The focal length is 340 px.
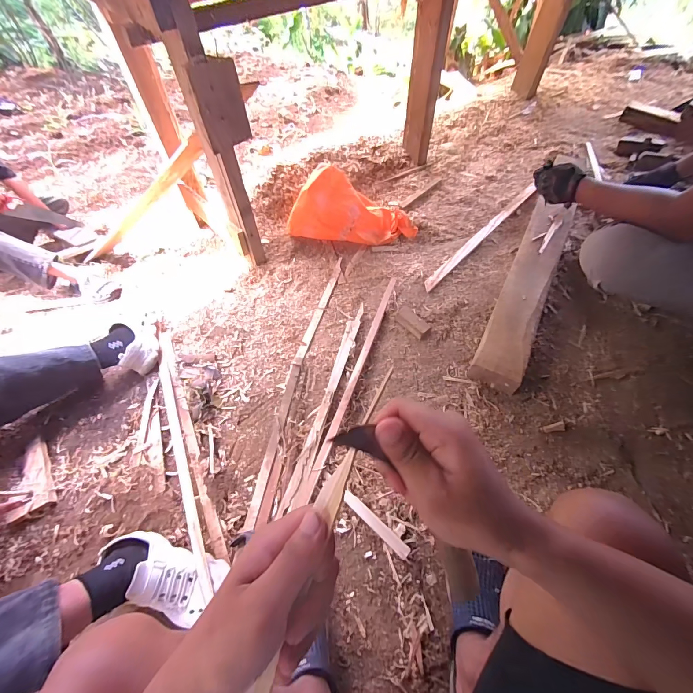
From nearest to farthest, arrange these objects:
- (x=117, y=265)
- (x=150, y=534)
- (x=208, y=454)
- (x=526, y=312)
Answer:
1. (x=150, y=534)
2. (x=208, y=454)
3. (x=526, y=312)
4. (x=117, y=265)

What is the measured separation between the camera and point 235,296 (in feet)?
3.81

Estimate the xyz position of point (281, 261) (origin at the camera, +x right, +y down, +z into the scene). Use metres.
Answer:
(-0.228, -0.297, 1.194)

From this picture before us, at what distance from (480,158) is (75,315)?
1977 mm

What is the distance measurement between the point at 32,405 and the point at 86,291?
1.01m

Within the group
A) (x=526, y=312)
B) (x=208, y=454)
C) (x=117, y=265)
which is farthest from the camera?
(x=117, y=265)

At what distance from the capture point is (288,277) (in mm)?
1163

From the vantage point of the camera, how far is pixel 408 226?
1285mm

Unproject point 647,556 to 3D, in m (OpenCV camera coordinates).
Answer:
(0.267, 0.186, 0.303)

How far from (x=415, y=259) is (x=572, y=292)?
49.8 centimetres

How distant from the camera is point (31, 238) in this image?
1.98m

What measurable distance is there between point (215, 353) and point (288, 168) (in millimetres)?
761

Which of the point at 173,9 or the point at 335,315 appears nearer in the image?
the point at 173,9

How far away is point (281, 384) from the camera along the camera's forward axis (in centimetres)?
93.1

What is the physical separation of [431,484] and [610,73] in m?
2.81

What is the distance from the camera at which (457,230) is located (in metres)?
1.29

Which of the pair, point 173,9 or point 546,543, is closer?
point 546,543

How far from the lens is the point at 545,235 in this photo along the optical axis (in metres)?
1.09

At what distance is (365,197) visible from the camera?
1.36 metres

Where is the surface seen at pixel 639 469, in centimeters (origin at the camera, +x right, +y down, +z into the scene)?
(64.3, 26.9, 74.7)

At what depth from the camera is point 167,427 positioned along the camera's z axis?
33.33 inches

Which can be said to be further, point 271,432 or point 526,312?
point 526,312

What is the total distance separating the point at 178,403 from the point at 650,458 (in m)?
1.13
